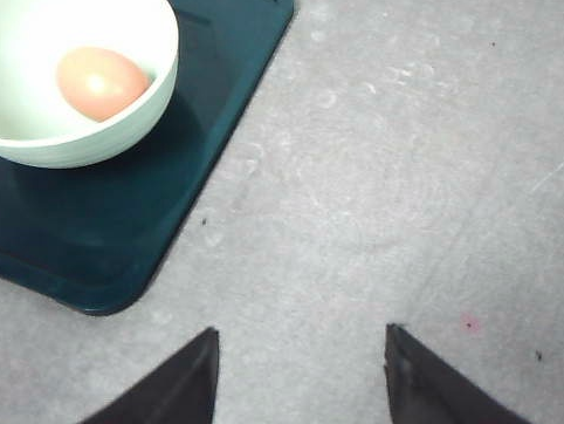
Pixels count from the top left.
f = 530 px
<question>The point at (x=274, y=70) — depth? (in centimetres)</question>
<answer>~36.4 centimetres</answer>
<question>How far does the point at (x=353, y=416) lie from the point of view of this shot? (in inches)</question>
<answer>~10.2 inches</answer>
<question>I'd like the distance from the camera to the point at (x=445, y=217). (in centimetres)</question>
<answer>~30.9 centimetres</answer>
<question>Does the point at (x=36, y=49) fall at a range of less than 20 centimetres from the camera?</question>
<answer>No</answer>
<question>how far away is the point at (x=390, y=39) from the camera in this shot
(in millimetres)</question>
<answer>~376 millimetres</answer>
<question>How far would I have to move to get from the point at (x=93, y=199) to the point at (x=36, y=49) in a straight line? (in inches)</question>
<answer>~4.1 inches</answer>
